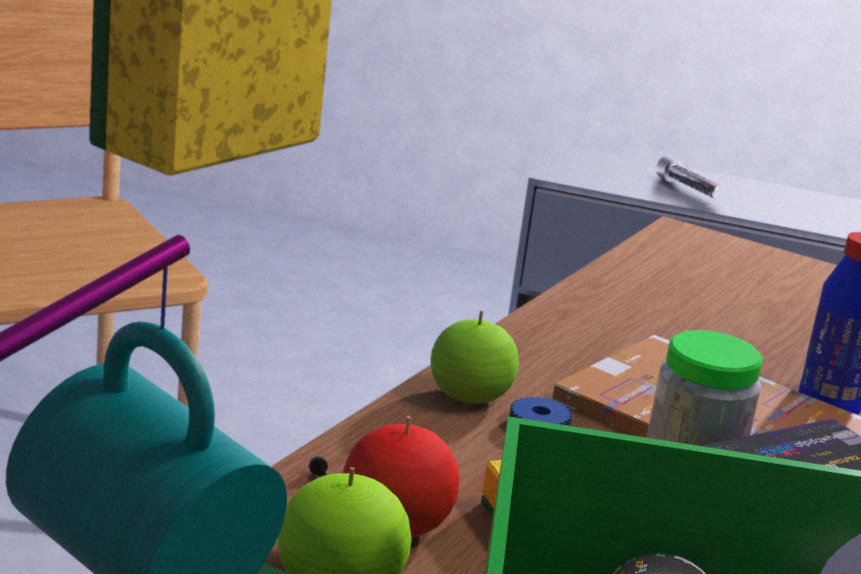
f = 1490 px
Quick sanity check: the spot at column 835, row 360 more than 60 inches out from the camera?
=> no
Quick sanity check: the bolt at column 318, row 466 more than 50 inches out from the camera?
=> no
Quick sanity check: the mug at column 143, row 471 more than 9.6 inches out from the camera?
=> yes
Quick sanity check: the spot at column 355, row 139 more than 250 inches out from the camera?
=> no
Quick sanity check: the spot at column 26, row 43 more than 47 inches out from the camera?
=> yes
